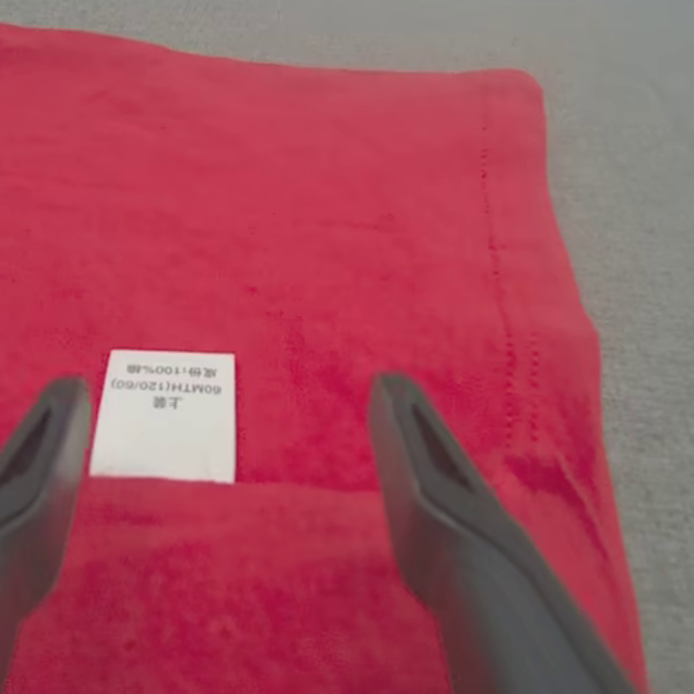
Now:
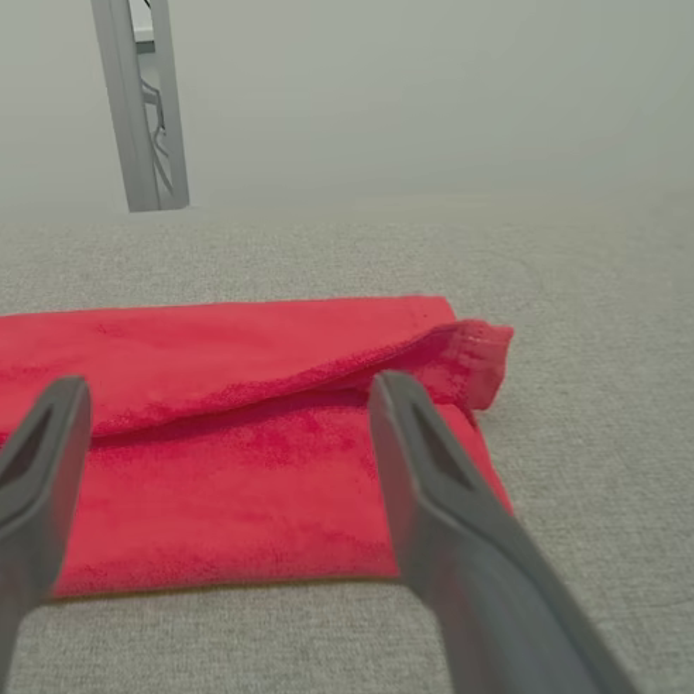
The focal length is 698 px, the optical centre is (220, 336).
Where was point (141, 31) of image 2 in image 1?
out of view
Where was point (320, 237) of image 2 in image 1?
[371, 12]
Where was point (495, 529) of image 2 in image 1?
on the gripper
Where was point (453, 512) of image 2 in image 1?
on the gripper
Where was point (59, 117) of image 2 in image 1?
out of view
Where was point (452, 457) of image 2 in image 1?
on the gripper
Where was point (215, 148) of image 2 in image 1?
out of view
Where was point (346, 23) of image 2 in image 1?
out of view
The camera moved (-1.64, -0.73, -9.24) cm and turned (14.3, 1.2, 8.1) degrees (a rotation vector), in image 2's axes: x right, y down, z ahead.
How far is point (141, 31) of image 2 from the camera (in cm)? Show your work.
In image 1: out of view, so can't triangulate
Estimated depth ≈ 69.2 cm
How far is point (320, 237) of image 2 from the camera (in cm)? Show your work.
In image 1: (371, 12)
Lens distortion: small
With the camera's turn undone = (371, 12) rotated by (-14.3, -1.2, -8.1) degrees = (313, 191)
Shift in y = 191 − 237 = -46 px
Pixels from centre = 191 − 336 = -145 px
Depth = (focal length × move down − pixels from centre × move ahead) / shift = (698 × (-0.73) − (-145) × (-9.24)) / (-46) = (-509.54 − 1339.8) / (-46) = -1849.34 / (-46) = 40.2 cm
